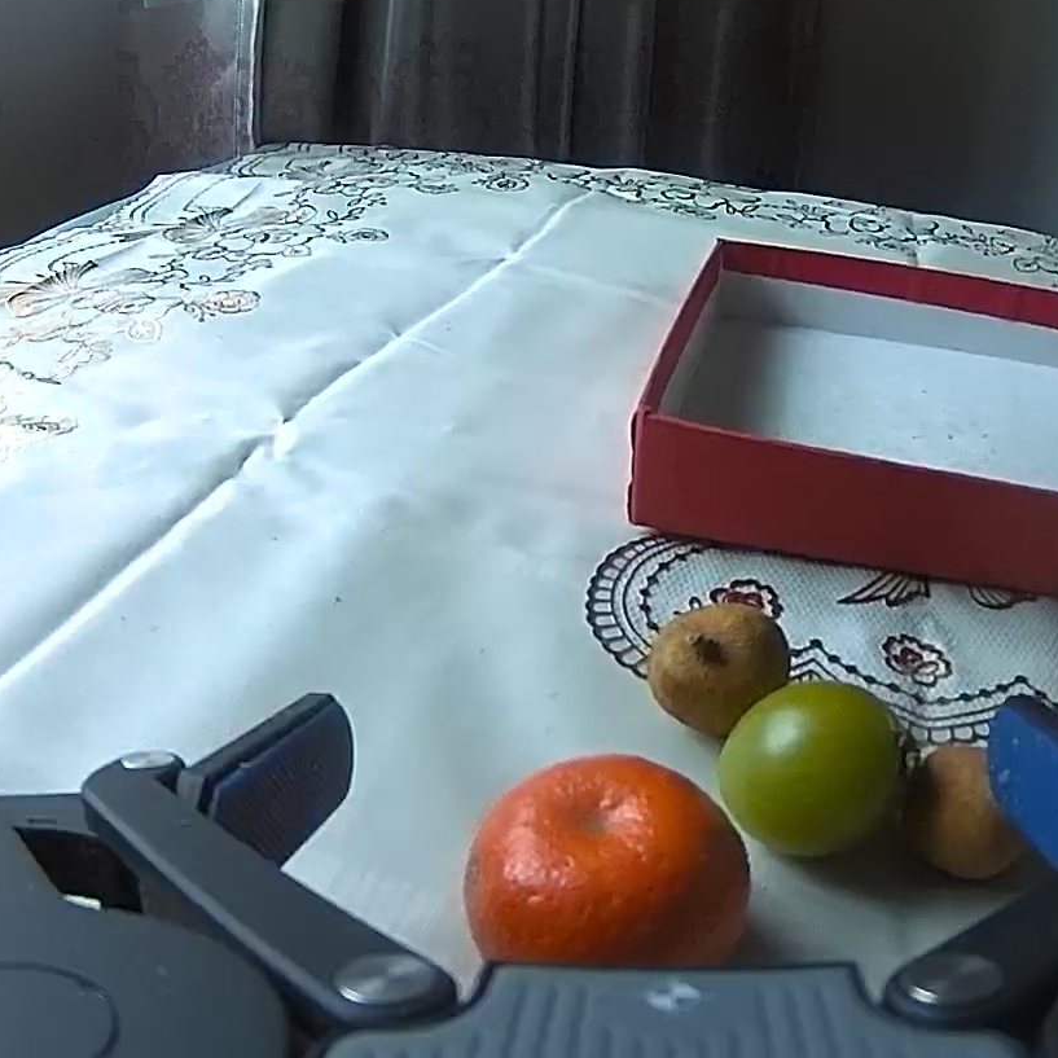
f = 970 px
To get to the shallow red box at x=933, y=424, what vertical direction in the photo does the green fruit at x=811, y=768 need to move in?
[a] up
[b] down
Answer: a
is the green fruit at x=811, y=768 closer to the camera than the shallow red box at x=933, y=424 or farther? choose one please
[a] farther
[b] closer
Answer: b
With an aperture of 1.4 cm, is the gripper wide enough for the green fruit at x=811, y=768?
[a] No
[b] Yes
Answer: a
Tell me: right or left, which way does the shallow red box at x=933, y=424 have to move to be centred across the width of the photo?
[a] left
[b] right
Answer: a
